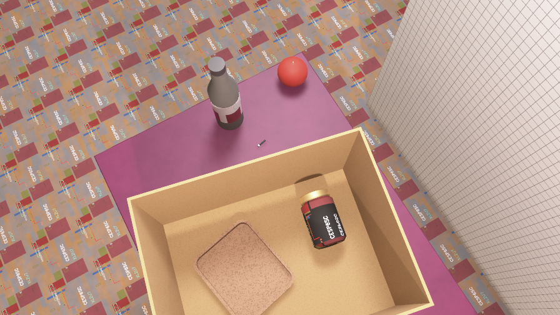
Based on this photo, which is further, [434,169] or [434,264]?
[434,169]

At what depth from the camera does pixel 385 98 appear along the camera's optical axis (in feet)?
5.107

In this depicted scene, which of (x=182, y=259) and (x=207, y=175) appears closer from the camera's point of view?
(x=207, y=175)

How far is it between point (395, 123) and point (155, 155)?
899 mm

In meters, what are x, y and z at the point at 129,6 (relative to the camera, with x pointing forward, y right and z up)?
(1.882, -0.618, 0.618)

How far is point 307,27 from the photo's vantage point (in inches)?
72.82

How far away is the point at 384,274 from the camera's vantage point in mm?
896

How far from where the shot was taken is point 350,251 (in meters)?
0.920

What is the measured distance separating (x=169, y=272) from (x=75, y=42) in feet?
4.348

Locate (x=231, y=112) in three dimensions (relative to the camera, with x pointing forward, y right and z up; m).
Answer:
(0.924, -0.097, 0.091)

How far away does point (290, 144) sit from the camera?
99.7 centimetres

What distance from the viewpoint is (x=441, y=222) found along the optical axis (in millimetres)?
1594

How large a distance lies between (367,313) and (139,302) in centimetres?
90.7

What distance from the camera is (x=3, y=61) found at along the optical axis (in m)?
1.800

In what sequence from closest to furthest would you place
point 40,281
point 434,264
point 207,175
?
point 207,175, point 434,264, point 40,281

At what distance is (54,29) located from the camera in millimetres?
1848

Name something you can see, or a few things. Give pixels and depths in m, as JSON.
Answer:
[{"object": "tray", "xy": [244, 270], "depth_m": 0.906}, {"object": "bottle", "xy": [224, 95], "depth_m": 0.864}, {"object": "jar", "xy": [322, 219], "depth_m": 0.874}]

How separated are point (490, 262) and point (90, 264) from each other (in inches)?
51.48
